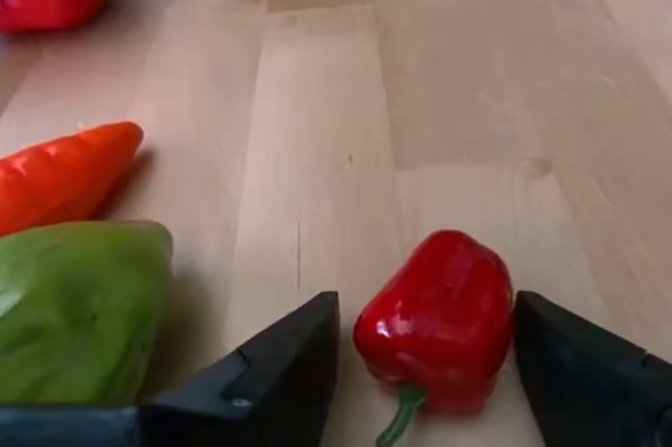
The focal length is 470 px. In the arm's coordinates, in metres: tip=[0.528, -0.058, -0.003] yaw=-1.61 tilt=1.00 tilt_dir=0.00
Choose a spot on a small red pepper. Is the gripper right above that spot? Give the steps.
Small red pepper: at (435, 318)
Where the gripper would land: (431, 312)
Error right in the image ≈ -0.001 m
Error up in the image ≈ -0.010 m
Image right, in the arm's axes = (cos(yaw), sin(yaw)) = (cos(-1.61), sin(-1.61)) = (-0.039, -0.999)
Image up, in the arm's axes = (-sin(yaw), cos(yaw)) = (0.999, -0.039)
Move = error right × image right + error up × image up = -0.001 × (-0.039, -0.999) + (-0.010) × (0.999, -0.039) = (-0.010, 0.001) m
Target = tip + move = (0.528, -0.058) + (-0.010, 0.001) = (0.518, -0.057) m
Length of the move = √((-0.010)² + 0.001²) = 0.010 m
Lined up (within 0.02 m)? 0.010 < 0.02, so yes
